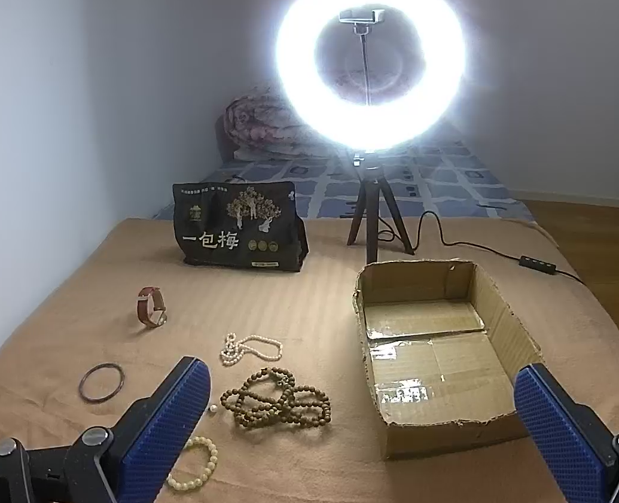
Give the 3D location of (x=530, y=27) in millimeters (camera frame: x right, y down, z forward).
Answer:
(1050, -1129, 1322)

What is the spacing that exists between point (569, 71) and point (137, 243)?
2025 mm

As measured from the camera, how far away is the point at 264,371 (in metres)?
0.40

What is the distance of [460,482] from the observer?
26.1 centimetres

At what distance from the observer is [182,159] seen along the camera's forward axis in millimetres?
1120

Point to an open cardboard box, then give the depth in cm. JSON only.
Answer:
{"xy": [434, 358], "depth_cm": 40.2}

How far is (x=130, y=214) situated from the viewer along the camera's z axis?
2.868ft

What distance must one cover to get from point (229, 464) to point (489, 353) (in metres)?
0.32

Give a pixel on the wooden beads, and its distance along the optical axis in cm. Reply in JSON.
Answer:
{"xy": [276, 400], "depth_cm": 37.6}

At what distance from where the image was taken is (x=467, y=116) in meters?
1.62

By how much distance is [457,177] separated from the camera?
3.579ft

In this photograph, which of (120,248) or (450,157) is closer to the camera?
(120,248)

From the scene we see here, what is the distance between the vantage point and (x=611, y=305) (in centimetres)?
92.2

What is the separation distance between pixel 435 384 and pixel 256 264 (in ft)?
1.19

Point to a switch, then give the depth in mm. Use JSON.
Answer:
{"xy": [536, 264], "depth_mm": 558}

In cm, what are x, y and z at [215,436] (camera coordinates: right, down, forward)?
(-10.2, 18.8, 33.6)

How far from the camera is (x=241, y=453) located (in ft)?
1.04

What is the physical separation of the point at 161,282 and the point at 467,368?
0.51 metres

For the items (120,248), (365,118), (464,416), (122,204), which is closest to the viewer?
(464,416)
